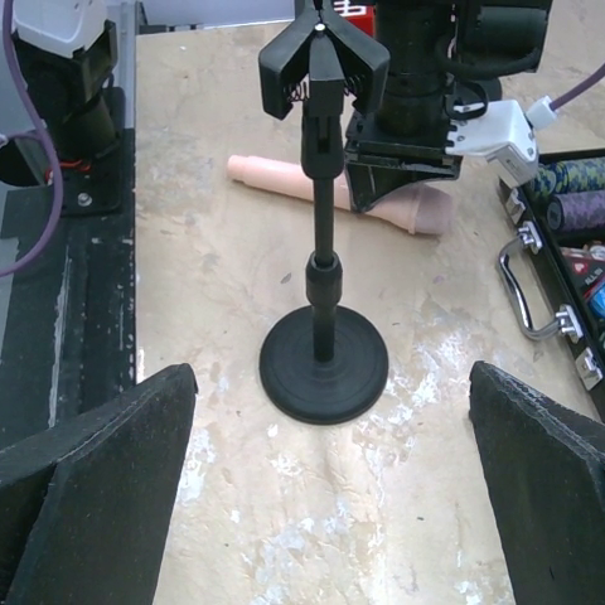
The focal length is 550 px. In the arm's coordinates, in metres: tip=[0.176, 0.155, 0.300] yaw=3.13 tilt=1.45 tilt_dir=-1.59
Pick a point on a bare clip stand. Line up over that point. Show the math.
Bare clip stand: at (323, 359)
Spot straight below the gripper: (323, 592)
Offset right in the picture ≈ -0.002 m
Offset up in the picture ≈ 0.169 m
Picture right, in the arm's axes = (cos(yaw), sin(yaw)) = (cos(3.13), sin(3.13)) = (-1.000, 0.012)
Picture up, in the arm's axes = (-sin(yaw), cos(yaw)) = (-0.012, -1.000)
Move = offset right × picture right + offset up × picture up = -0.002 × (-1.000, 0.012) + 0.169 × (-0.012, -1.000) = (0.000, -0.169) m
Goal = tip + move = (0.176, 0.155) + (0.000, -0.169) = (0.176, -0.014) m
Distance to move = √(0.000² + (-0.169)²) = 0.169 m
Lined up before the move (within 0.02 m)? 0.169 ≥ 0.02, so no
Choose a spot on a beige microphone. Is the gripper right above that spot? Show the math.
Beige microphone: at (416, 207)
Spot straight below the gripper: (323, 592)
Offset right in the picture ≈ 0.087 m
Offset up in the picture ≈ 0.325 m
Picture right, in the arm's axes = (cos(yaw), sin(yaw)) = (cos(3.13), sin(3.13)) = (-1.000, 0.012)
Picture up, in the arm's axes = (-sin(yaw), cos(yaw)) = (-0.012, -1.000)
Move = offset right × picture right + offset up × picture up = 0.087 × (-1.000, 0.012) + 0.325 × (-0.012, -1.000) = (-0.091, -0.324) m
Goal = tip + move = (0.176, 0.155) + (-0.091, -0.324) = (0.085, -0.169) m
Distance to move = √((-0.091)² + (-0.324)²) = 0.337 m
Lined up (within 0.02 m)? 0.337 ≥ 0.02, so no
